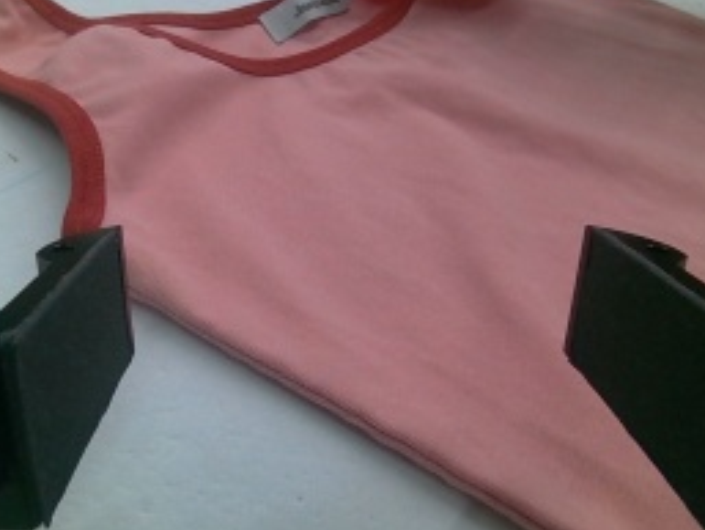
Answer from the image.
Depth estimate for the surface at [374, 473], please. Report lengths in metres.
Seen from the camera, the surface at [374, 473] lies at a depth of 0.128 m.
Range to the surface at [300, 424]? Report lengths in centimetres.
Measured from the camera, the surface at [300, 424] is 13.3 cm away.
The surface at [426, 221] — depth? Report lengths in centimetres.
In camera coordinates, the surface at [426, 221] has a depth of 19.0 cm.
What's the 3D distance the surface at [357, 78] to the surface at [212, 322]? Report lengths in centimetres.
Between the surface at [357, 78] and the surface at [212, 322], the distance is 14.4 cm.
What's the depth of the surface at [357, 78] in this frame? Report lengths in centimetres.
The surface at [357, 78] sits 25.2 cm from the camera.
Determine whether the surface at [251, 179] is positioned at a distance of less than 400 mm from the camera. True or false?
True.
